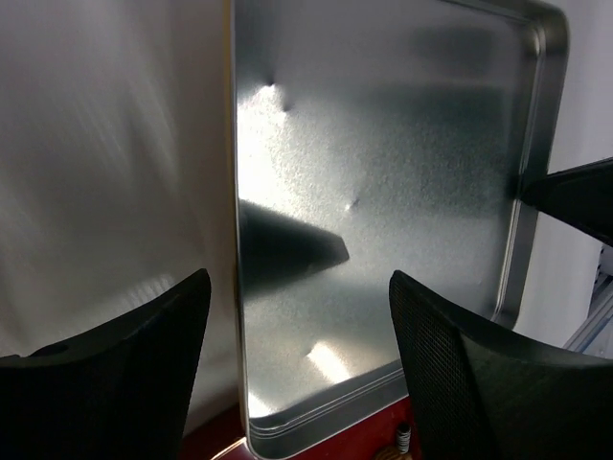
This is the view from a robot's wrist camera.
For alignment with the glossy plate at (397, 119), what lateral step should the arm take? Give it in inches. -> 1.8 inches right
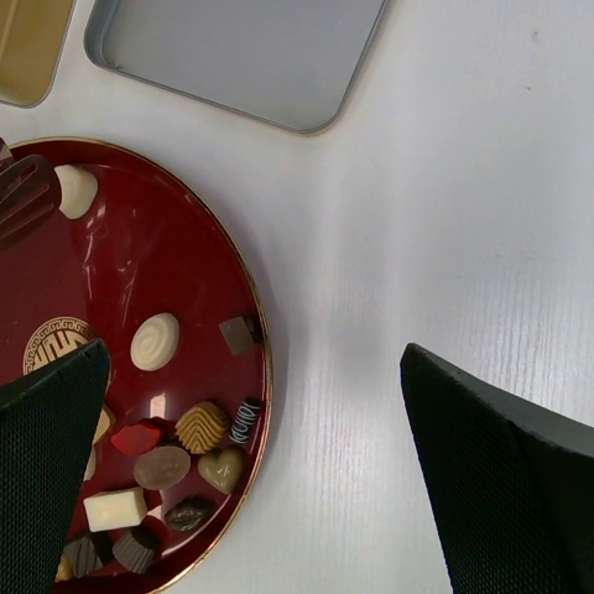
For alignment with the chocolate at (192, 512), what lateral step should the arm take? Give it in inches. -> 1.5 inches left
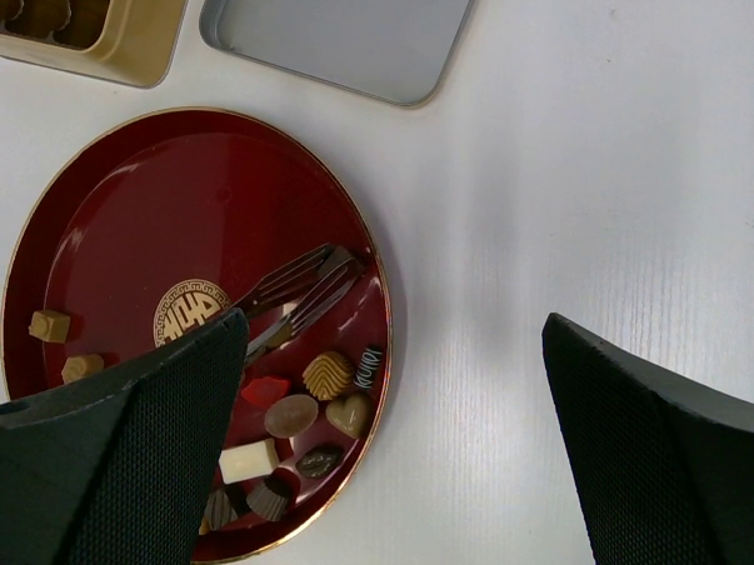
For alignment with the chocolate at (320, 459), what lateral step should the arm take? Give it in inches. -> 1.9 inches left
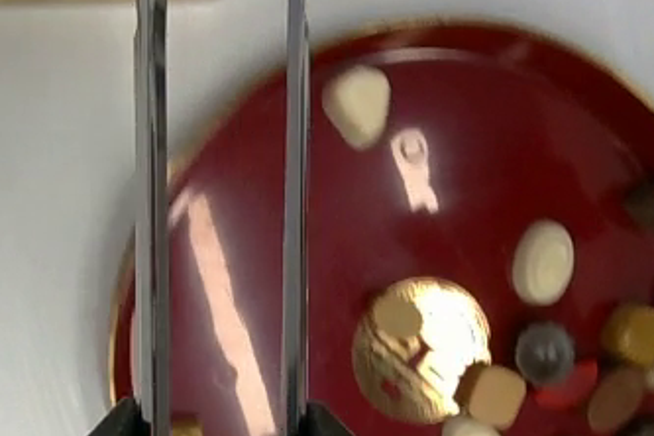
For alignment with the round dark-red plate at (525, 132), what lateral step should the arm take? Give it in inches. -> 5.6 inches right
